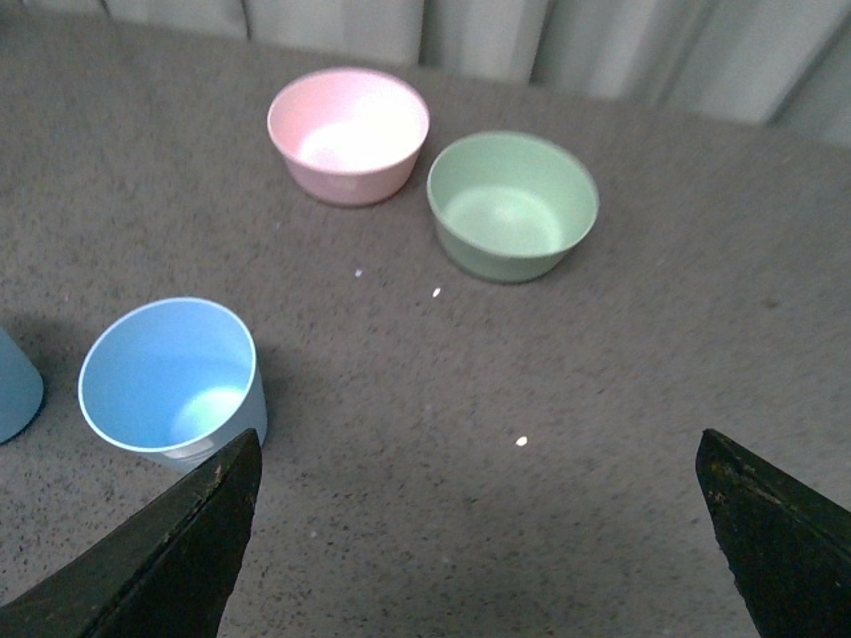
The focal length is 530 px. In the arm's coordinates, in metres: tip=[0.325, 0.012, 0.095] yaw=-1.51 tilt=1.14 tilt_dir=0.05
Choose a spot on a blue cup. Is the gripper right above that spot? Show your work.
Blue cup: pixel (169, 388)
Where the gripper would land: (421, 602)
Offset right in the image ≈ -0.145 m
Offset up in the image ≈ 0.100 m
Image right, in the arm's axes = (cos(yaw), sin(yaw)) = (cos(-1.51), sin(-1.51)) = (0.061, -0.998)
Image up, in the arm's axes = (-sin(yaw), cos(yaw)) = (0.998, 0.061)
Move = offset right × image right + offset up × image up = -0.145 × (0.061, -0.998) + 0.100 × (0.998, 0.061) = (0.091, 0.151) m
Target = tip + move = (0.325, 0.012) + (0.091, 0.151) = (0.416, 0.163) m
Distance to move = √(0.091² + 0.151²) = 0.176 m
Lined up (within 0.02 m)? 0.176 ≥ 0.02, so no
